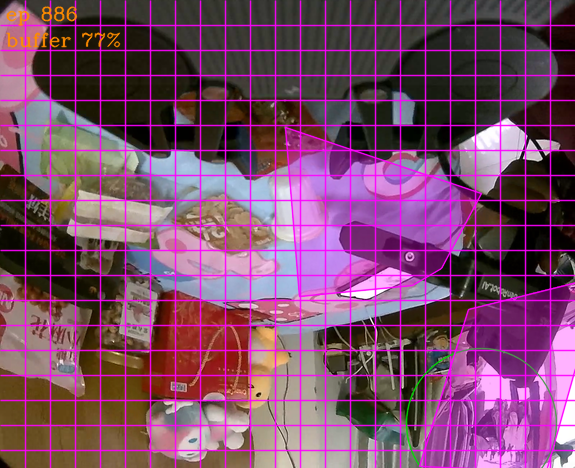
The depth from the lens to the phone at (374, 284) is 40.1 centimeters.
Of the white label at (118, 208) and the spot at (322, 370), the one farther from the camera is the spot at (322, 370).
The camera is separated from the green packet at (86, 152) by 13.7 centimeters.
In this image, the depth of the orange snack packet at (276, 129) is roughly 16.4 centimeters.
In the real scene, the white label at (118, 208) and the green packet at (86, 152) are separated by 4.9 centimeters, point to point.
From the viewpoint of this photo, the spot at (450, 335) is 65.8 centimeters away.
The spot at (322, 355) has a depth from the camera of 79.8 centimeters.
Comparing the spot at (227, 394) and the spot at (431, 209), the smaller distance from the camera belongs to the spot at (431, 209).
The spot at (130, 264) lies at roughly 34.9 centimeters from the camera.
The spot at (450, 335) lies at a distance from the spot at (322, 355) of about 40.2 centimeters.
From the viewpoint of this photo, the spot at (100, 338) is 32.5 centimeters away.
